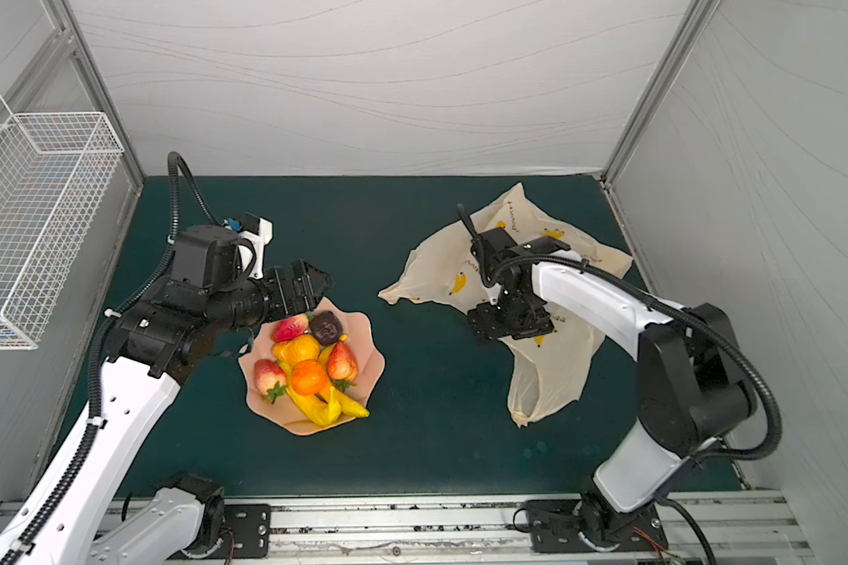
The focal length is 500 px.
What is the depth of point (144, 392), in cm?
45.2
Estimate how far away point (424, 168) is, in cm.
127.7
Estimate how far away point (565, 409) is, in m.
0.84
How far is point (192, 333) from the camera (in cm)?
48.9
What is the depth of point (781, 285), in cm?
78.6
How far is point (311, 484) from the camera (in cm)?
79.4
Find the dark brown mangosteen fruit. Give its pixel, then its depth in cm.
(326, 328), 89.6 cm
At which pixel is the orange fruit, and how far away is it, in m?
(308, 377), 0.830 m
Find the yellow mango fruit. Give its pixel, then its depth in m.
(304, 348), 0.879 m
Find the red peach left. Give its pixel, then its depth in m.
(270, 378), 0.839 m
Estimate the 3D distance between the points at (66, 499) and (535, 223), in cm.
98.8
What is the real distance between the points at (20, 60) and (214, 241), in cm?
60.5
